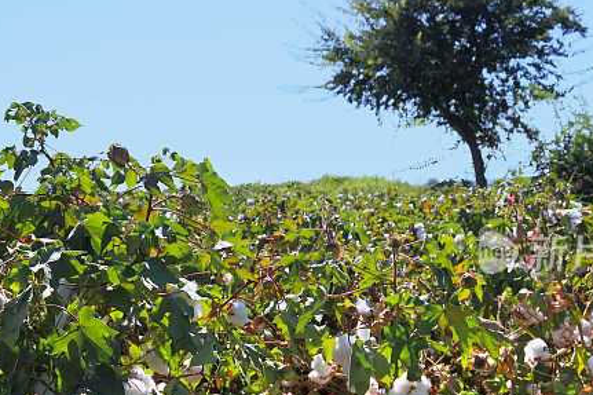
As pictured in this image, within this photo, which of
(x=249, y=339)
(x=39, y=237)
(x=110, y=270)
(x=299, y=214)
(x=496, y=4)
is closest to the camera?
(x=110, y=270)

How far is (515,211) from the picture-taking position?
13.6 ft

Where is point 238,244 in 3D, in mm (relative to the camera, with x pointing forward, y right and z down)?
(2144, -165, 134)

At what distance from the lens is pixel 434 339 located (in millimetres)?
2211

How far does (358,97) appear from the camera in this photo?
22648mm

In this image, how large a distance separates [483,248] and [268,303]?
1219mm

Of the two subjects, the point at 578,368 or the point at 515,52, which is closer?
the point at 578,368

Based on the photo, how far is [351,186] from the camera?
51.6 feet

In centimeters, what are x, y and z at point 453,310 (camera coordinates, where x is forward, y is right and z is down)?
(187, 38, 28)

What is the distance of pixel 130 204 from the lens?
2.25 m

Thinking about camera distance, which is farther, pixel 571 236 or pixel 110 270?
pixel 571 236

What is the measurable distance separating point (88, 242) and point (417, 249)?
258 centimetres

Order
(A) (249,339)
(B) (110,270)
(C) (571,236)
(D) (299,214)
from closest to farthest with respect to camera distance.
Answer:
(B) (110,270)
(A) (249,339)
(C) (571,236)
(D) (299,214)

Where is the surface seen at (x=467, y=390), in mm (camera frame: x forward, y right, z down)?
(2574, 576, 654)

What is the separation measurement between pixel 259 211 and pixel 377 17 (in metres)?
17.4

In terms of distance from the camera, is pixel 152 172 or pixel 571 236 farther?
pixel 571 236

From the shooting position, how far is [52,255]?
146 cm

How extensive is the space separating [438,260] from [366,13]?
20972mm

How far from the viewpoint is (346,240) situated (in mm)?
3722

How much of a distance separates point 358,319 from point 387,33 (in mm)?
19686

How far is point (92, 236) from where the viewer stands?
1.68 metres

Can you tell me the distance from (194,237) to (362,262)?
1.75 feet

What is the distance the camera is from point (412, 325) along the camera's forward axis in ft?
6.42
